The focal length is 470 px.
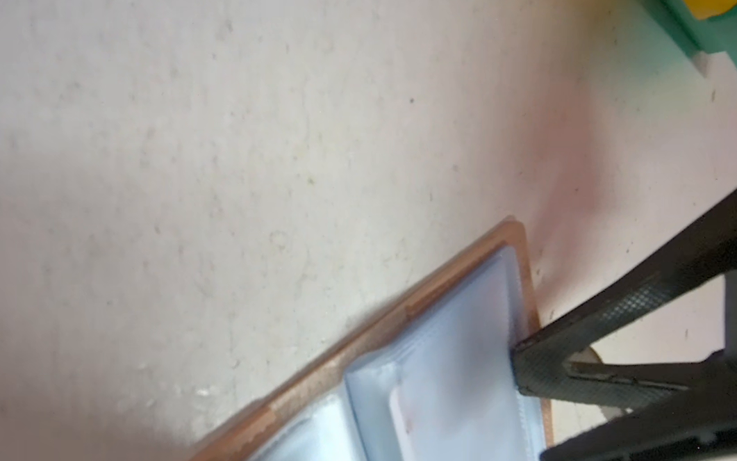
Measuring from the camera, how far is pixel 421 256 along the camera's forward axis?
0.12 m

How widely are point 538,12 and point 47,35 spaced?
13.5cm

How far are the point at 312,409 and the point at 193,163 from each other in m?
0.05

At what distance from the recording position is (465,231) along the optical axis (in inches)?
5.21

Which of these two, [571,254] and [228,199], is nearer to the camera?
[228,199]

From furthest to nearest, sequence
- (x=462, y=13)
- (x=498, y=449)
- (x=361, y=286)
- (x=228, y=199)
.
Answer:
(x=498, y=449) > (x=462, y=13) > (x=361, y=286) > (x=228, y=199)

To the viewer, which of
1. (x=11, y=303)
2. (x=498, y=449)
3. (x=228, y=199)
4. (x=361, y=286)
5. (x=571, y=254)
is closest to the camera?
(x=11, y=303)

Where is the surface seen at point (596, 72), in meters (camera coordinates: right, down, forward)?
(0.080, -0.051, 0.188)

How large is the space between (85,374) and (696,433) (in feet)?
0.40

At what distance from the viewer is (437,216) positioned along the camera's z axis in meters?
0.12

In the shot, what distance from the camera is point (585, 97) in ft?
0.60

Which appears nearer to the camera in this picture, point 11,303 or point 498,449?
point 11,303

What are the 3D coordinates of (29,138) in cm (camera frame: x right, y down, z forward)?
(-4.6, -1.1, 5.9)

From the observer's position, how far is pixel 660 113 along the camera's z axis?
0.25m

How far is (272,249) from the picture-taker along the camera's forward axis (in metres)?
0.09

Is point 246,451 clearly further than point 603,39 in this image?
No

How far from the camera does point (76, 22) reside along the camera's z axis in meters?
0.06

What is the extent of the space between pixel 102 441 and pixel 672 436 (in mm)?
117

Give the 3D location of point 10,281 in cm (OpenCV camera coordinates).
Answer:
(-4.9, 0.6, 5.7)

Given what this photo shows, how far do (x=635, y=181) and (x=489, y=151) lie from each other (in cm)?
12.1

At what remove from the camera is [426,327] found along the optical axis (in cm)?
11.7

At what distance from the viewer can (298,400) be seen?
0.09 meters

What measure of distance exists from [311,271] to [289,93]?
3.2cm
